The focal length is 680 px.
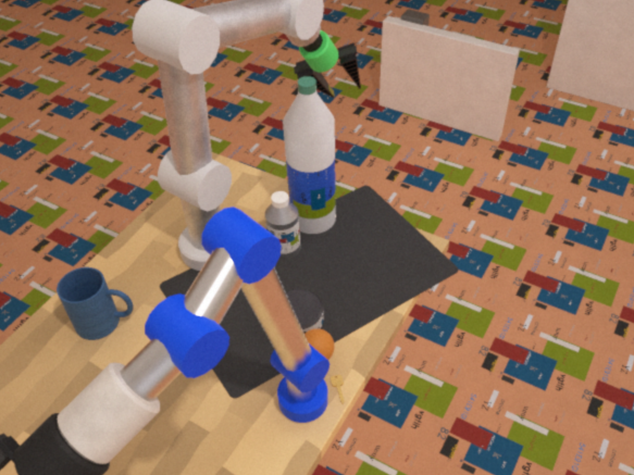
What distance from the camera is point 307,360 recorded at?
92.7 cm

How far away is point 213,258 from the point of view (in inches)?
27.31

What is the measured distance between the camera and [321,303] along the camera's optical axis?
1.131m

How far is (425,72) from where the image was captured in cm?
261.0

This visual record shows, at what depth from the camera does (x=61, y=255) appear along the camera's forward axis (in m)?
2.297

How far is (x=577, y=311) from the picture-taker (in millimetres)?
2071

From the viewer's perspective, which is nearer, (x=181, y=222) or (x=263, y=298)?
(x=263, y=298)

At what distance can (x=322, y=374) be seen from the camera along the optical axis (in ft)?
3.160

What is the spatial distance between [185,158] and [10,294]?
1.400 meters

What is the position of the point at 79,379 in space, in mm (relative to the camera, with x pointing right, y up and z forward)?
(-380, -229, 1083)

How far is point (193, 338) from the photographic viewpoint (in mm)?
641

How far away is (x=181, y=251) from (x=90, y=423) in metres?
0.608

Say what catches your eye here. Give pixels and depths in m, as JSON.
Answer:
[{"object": "bottle", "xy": [311, 159], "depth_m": 1.157}, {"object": "mug", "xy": [95, 310], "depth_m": 1.088}]

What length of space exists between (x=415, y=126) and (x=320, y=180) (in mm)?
1623

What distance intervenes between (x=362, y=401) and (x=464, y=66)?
4.351ft

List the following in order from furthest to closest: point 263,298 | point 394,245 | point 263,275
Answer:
point 394,245, point 263,298, point 263,275

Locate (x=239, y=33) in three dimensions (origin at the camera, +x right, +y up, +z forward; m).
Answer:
(-0.119, 0.314, 1.039)

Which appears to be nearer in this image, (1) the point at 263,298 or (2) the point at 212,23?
(1) the point at 263,298
